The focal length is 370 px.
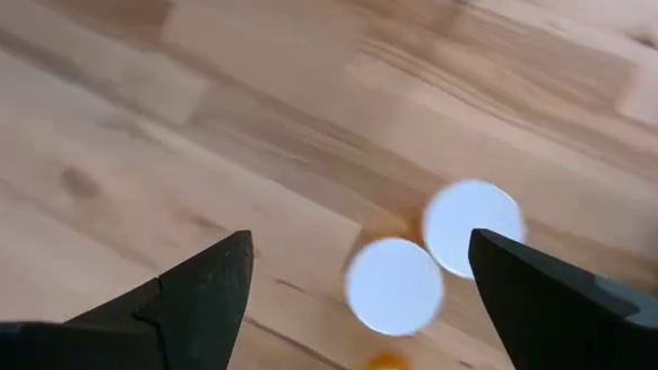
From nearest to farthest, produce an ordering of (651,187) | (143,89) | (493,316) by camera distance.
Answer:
(493,316) < (651,187) < (143,89)

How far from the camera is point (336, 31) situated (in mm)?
250

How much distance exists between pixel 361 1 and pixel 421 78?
2.68 inches

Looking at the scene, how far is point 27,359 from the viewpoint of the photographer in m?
0.04

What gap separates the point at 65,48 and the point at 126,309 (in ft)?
1.00

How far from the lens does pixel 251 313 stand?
0.824 ft

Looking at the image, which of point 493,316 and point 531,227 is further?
point 531,227

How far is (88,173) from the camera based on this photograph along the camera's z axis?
27.3cm

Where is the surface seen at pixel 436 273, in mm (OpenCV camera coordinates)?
(52, 42, 174)

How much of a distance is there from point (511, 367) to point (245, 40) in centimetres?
27.9

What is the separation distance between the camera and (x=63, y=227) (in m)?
0.28

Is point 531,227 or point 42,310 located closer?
point 531,227

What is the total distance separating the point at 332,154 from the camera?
0.25m

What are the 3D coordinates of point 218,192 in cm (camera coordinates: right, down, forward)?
(-7.7, 0.5, 25.8)

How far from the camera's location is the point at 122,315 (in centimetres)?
5.9

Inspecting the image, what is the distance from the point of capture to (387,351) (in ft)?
0.78

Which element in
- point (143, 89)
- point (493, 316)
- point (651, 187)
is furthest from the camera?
point (143, 89)

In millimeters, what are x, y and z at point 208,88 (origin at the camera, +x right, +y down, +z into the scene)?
(-86, -69, 262)

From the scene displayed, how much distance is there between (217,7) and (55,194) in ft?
0.61

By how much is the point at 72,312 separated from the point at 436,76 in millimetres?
311

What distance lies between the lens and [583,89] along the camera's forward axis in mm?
227

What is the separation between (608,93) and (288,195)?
0.21 meters

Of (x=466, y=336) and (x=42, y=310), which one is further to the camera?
(x=42, y=310)
